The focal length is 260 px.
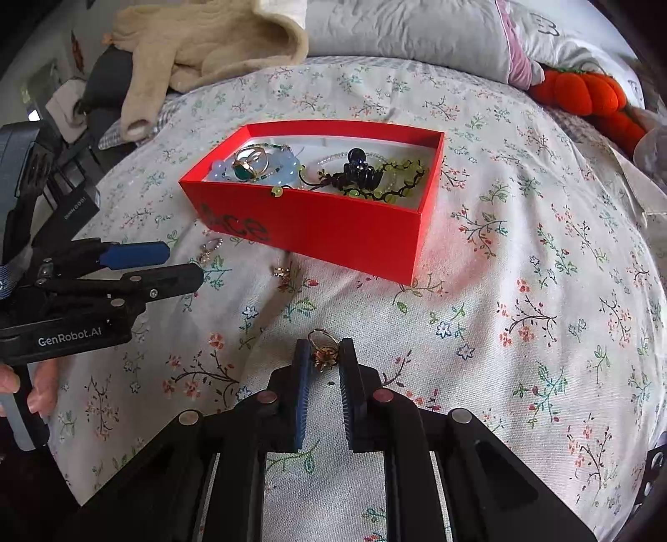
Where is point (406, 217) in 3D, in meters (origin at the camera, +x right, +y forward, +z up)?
(0.035, 0.105, 0.028)

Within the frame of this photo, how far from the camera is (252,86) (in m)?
0.402

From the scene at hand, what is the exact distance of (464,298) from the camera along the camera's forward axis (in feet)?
0.437

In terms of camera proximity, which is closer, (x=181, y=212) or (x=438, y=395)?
(x=438, y=395)

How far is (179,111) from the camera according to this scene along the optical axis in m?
0.491

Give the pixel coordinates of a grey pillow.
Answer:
(417, 37)

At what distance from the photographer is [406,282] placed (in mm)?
145

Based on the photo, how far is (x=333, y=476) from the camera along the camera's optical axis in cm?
9.1

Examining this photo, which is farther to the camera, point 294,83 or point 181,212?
point 294,83

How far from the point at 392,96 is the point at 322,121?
0.248 meters

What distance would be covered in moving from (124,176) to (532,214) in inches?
23.04

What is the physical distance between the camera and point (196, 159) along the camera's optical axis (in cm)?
28.5

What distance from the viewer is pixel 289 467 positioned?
0.095 m

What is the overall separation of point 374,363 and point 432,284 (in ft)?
0.194

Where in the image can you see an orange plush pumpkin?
[584,91]

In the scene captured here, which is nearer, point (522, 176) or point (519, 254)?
point (519, 254)

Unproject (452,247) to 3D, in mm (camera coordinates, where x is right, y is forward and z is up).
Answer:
(86, 159, 24)

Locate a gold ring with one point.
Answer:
(324, 349)

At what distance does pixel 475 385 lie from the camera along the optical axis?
11.0 centimetres

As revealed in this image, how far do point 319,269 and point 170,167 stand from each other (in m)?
0.295

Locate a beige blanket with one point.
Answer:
[200, 45]
